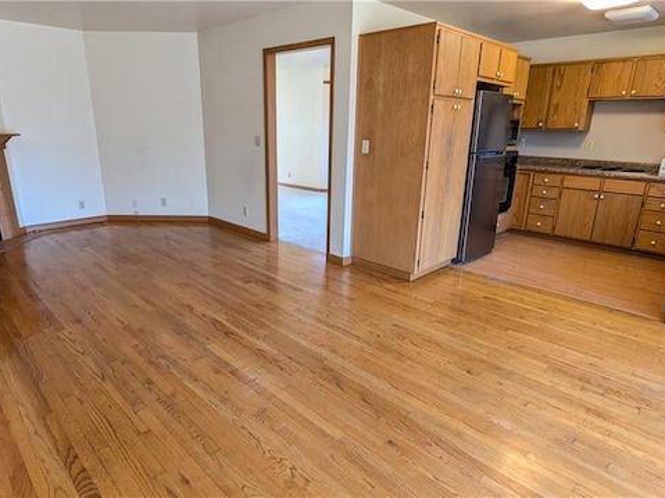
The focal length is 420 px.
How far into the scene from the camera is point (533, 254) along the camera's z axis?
461cm

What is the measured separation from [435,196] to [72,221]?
4575 mm

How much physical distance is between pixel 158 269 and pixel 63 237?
1.85 metres

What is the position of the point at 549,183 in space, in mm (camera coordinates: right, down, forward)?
(2555, -772, 5075)

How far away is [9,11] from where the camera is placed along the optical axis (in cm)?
405

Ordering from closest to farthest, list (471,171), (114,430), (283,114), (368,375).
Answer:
(114,430) < (368,375) < (471,171) < (283,114)

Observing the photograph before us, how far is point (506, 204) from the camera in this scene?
5.06 m

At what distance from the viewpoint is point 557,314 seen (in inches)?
125

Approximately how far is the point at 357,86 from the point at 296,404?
2735 mm

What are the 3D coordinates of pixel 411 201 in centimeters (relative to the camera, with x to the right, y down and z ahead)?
(66, -40, 357)

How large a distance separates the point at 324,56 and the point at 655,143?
454 centimetres

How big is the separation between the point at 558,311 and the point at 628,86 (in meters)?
3.01

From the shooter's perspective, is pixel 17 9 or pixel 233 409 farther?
pixel 17 9

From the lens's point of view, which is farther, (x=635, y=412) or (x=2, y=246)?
(x=2, y=246)

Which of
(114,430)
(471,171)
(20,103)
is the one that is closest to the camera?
(114,430)

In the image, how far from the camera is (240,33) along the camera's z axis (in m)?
4.54

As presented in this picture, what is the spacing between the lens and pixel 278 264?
4105 mm

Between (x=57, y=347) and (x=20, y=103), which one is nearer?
(x=57, y=347)

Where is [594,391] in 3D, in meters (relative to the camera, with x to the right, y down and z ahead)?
(1.38, 0.75, 2.27)

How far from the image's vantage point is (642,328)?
299 centimetres

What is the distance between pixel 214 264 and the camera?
4055 millimetres

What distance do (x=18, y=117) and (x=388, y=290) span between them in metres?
4.61

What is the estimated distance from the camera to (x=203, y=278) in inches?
145
